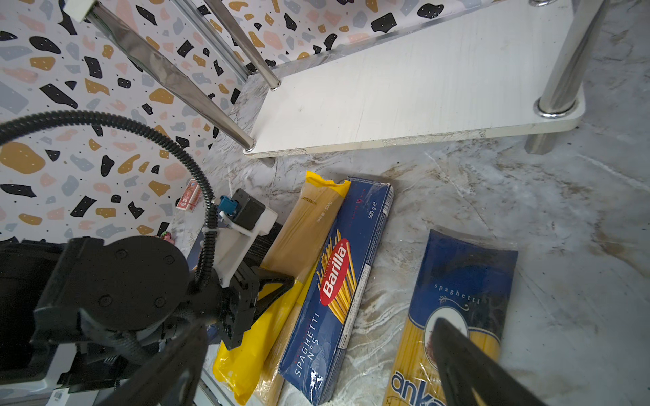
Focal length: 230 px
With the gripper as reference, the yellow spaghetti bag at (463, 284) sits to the right.
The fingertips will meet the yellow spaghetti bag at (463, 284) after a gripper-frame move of 5.8 inches right, 3.4 inches down and 4.4 inches forward.
